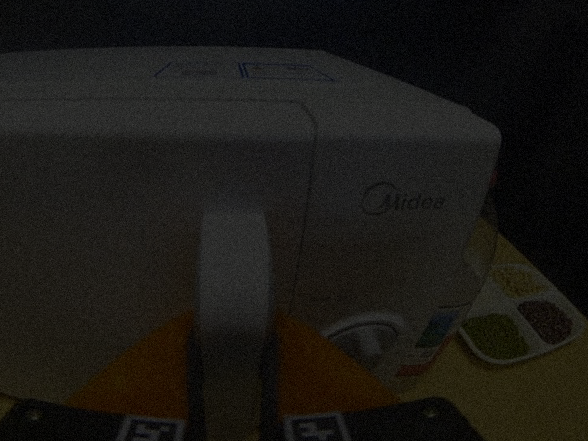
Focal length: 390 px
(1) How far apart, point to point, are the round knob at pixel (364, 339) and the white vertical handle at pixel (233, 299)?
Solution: Roughly 74 mm in a straight line.
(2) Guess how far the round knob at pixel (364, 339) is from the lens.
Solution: The round knob at pixel (364, 339) sits about 155 mm away.
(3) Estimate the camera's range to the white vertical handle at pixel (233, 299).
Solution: Roughly 107 mm from the viewpoint.
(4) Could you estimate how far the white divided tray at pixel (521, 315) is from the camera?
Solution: The camera is 329 mm from the white divided tray at pixel (521, 315).
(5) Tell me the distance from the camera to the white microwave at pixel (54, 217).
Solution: That's 109 mm.
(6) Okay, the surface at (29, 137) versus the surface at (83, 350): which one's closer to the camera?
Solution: That would be the surface at (29, 137).
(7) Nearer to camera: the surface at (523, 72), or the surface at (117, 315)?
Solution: Pretty sure it's the surface at (117, 315).
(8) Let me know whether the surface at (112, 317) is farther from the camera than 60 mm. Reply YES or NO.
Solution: YES
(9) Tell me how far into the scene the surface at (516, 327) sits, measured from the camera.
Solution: About 320 mm from the camera.
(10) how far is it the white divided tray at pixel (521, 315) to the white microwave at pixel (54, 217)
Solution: Roughly 386 mm.
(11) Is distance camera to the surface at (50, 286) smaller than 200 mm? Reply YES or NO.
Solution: YES
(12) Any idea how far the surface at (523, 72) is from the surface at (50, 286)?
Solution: Straight line: 595 mm.
